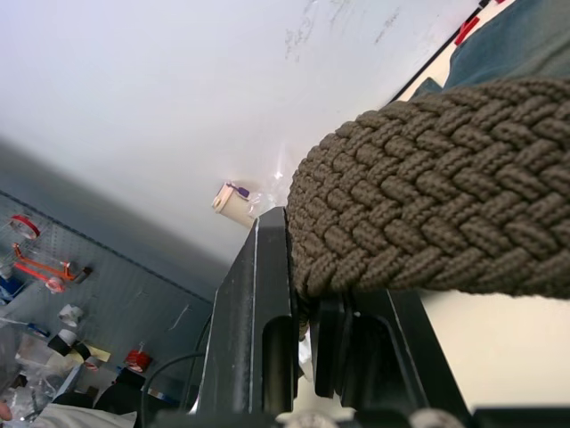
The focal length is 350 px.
How much distance separates the camera from the braided belt at (427,223) in cm? Just the number.
6
What's the straight distance from the point at (343,254) over to the point at (203,99) in cm? Just the number.
75
So which is further, the point at (191,203) or the point at (265,39)?
point at (191,203)
The point at (203,99) nearer to the lens than the point at (451,164)? (yes/no)
No.
Please estimate how far the point at (197,195) lies from the point at (265,39). In cm, please. Just the number.
44
Please tell me the depth of the point at (183,58) as seen from the camera. In cm, please. Just the number.
70
